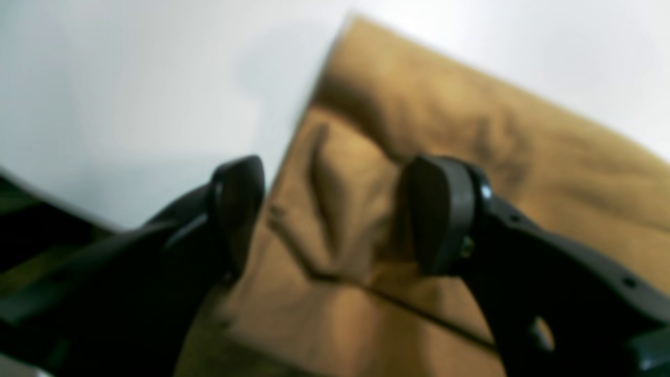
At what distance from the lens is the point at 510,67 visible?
12.5 cm

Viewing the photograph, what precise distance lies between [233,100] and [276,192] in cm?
4.7

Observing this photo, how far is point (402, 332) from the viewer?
0.105 meters

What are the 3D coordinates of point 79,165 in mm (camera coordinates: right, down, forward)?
(-109, -11, 117)

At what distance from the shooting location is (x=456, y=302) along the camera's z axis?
10.4 cm

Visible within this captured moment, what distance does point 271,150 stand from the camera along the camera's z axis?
0.388 ft

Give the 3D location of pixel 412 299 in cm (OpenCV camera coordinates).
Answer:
(2.6, 4.0, 10.5)

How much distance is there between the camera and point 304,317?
0.334 feet

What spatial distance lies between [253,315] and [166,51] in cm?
11.1

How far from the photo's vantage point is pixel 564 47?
0.126 metres

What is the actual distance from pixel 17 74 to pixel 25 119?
0.062 feet

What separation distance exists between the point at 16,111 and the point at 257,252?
119 millimetres

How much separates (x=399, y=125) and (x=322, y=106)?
33 millimetres

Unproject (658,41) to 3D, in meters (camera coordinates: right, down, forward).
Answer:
(0.148, -0.070, 0.129)

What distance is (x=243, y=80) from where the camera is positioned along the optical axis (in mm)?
120

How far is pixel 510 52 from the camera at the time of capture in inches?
4.91

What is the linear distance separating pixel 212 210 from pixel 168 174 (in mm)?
61

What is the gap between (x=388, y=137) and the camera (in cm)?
10.5
